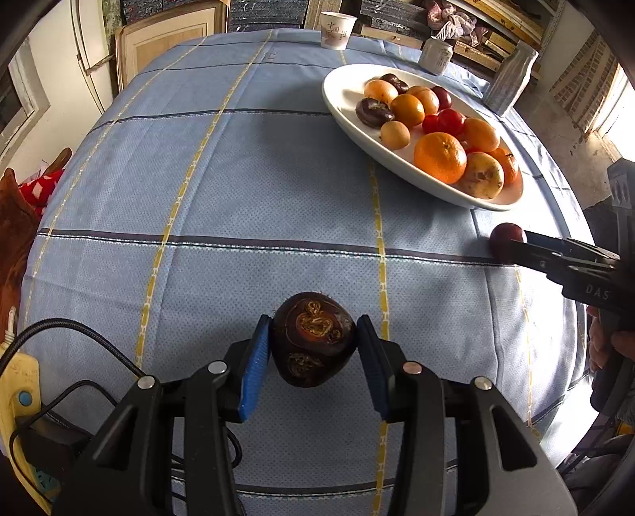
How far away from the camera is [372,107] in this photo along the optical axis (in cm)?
19.8

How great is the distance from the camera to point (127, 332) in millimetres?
124

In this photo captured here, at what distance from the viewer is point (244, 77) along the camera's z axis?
0.851 feet

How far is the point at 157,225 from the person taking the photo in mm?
157

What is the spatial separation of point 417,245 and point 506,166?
155 millimetres

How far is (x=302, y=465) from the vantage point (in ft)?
0.35

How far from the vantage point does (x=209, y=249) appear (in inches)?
6.12

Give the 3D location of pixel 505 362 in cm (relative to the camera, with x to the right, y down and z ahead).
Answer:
(15.9, 8.4, 14.4)

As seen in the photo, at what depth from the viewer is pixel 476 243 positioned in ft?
0.61

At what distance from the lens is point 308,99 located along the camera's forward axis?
0.24m

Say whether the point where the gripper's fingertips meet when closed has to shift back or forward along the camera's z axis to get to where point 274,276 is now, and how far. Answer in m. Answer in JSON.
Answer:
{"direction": "forward", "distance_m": 0.023}

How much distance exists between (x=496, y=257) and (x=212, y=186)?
10.14 inches

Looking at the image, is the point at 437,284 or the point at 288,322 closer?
the point at 288,322

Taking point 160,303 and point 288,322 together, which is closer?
point 288,322

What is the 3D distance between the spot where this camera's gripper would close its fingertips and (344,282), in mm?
40

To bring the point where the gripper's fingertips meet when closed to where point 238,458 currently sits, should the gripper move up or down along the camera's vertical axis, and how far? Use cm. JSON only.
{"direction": "down", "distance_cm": 8.1}

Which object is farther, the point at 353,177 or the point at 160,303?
the point at 353,177

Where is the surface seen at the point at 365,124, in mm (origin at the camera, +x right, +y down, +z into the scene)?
(51, -135, 208)

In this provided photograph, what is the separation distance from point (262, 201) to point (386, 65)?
1.365 ft

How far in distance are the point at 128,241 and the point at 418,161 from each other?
24.1cm

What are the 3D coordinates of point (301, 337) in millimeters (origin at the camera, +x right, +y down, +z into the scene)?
(-6, 33, 105)

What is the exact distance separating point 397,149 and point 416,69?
385 millimetres

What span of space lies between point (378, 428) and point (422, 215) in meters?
0.17

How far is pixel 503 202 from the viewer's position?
18.1 cm

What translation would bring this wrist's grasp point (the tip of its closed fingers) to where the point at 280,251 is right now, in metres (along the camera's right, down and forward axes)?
(-0.022, -0.042, 0.031)

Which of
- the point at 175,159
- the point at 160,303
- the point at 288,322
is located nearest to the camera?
the point at 288,322

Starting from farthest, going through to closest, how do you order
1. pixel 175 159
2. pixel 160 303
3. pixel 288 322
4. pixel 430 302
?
pixel 175 159 > pixel 430 302 > pixel 160 303 > pixel 288 322
